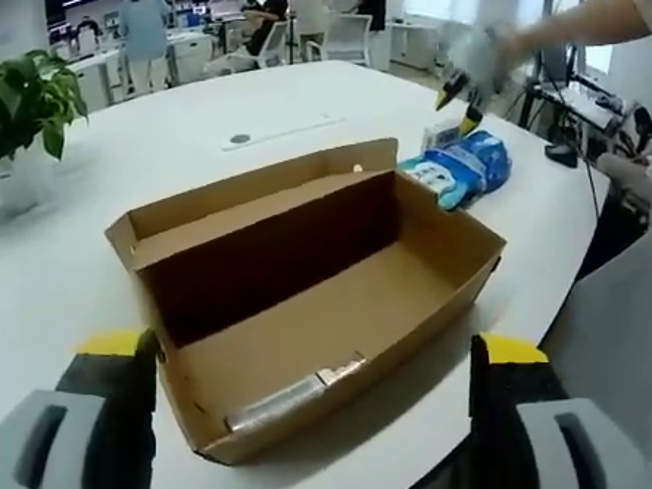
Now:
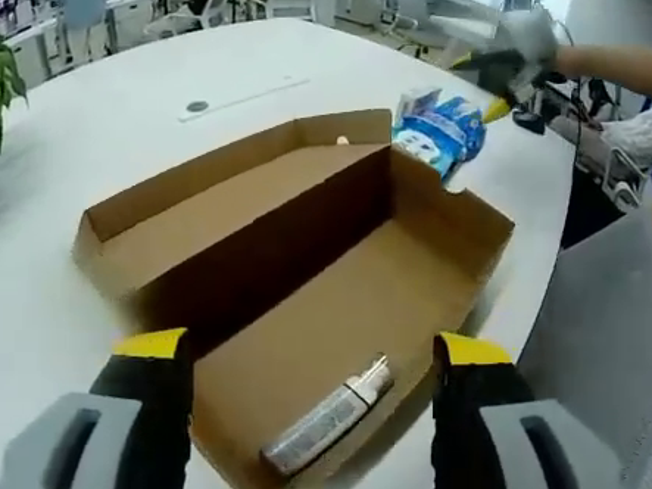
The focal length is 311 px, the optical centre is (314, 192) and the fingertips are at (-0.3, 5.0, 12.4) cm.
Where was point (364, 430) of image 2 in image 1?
[317, 409]
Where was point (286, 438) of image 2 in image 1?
[250, 410]
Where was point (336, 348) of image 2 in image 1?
[318, 343]
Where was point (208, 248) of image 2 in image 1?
[210, 241]
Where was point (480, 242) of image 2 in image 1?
[471, 258]
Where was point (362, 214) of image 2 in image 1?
[366, 232]
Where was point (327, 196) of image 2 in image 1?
[329, 213]
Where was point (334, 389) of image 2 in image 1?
[305, 377]
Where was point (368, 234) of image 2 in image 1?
[375, 252]
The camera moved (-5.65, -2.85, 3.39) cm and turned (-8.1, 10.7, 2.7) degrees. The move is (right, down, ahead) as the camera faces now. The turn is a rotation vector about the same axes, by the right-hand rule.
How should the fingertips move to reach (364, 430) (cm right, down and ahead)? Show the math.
In image 1: (317, 409)
Lens distortion: too large to triangulate
Estimated depth ~ 14.0 cm
Right of the camera ~ 2.9 cm
Down from the camera ~ 13.8 cm
From the fingertips = (right, down, depth) - fingertips = (2.9, 13.8, 14.0) - (-0.3, 5.0, 12.4) = (3.2, 8.8, 1.6) cm
Between the fingers? no
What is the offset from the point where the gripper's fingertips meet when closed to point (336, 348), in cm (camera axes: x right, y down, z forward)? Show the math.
In image 1: (318, 343)
Lens distortion: significant, but it mostly cancels in the depth
With the camera's turn undone = (318, 343) rotated by (8.1, -10.7, -2.7) degrees = (267, 294)
Disparity in x = 267 - 336 = -69 px
Pixels from centre = 267 - 314 = -47 px
Depth = (focal length * move right - pixels from centre * move ahead) / disparity = (311 * (-5.65) - (-47) * 3.39) / (-69) = (-1757.15 - (-159.33)) / (-69) = -1597.82 / (-69) = 23.2 cm
Right of the camera ~ 1.8 cm
Down from the camera ~ 12.7 cm
From the fingertips = (right, down, depth) - fingertips = (1.8, 12.7, 23.2) - (-0.3, 5.0, 12.4) = (2.1, 7.7, 10.8) cm
Between the fingers? no
